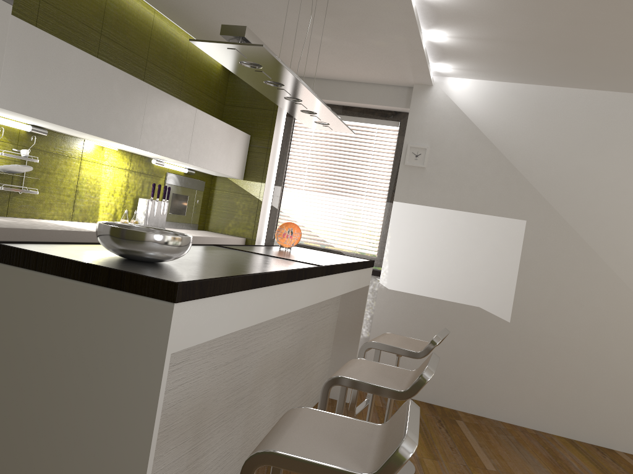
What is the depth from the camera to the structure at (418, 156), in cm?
469.2
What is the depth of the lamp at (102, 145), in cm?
376.0
